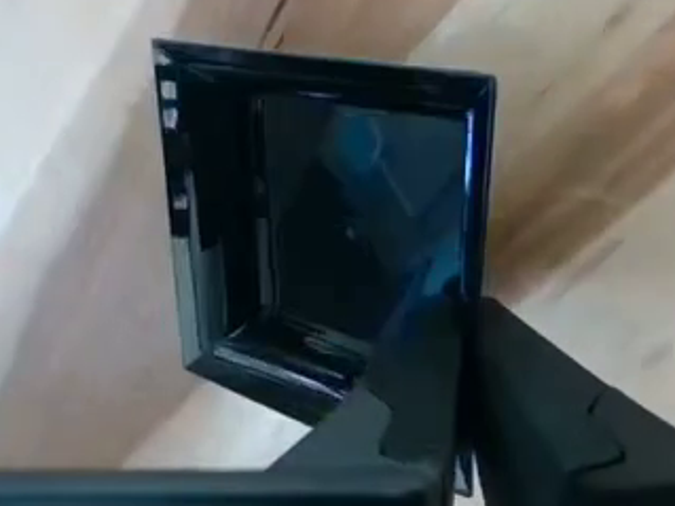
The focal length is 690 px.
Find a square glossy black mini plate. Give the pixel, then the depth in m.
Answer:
(329, 231), 0.125 m

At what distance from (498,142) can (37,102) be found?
3.65 inches

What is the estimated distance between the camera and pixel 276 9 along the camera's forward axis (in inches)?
4.59

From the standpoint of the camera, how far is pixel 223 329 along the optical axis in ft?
0.433

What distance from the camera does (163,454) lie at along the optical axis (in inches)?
6.53

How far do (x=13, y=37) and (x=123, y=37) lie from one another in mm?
25

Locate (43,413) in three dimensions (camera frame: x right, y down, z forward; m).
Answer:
(-0.071, 0.039, 0.176)

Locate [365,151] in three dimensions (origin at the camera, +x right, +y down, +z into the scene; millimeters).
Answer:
(5, -17, 115)

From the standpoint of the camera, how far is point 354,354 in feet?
0.427

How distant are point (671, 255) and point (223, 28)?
0.086 metres

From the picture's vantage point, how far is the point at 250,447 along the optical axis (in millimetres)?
155

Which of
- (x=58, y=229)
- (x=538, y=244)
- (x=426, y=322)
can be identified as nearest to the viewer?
(x=426, y=322)

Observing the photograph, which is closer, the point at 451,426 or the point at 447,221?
the point at 451,426

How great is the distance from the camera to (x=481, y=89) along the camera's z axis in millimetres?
92

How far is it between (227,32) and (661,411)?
0.102 m

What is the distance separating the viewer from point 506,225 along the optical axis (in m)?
0.116

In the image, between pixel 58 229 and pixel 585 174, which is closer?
pixel 585 174

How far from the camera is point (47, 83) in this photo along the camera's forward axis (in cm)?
14.0
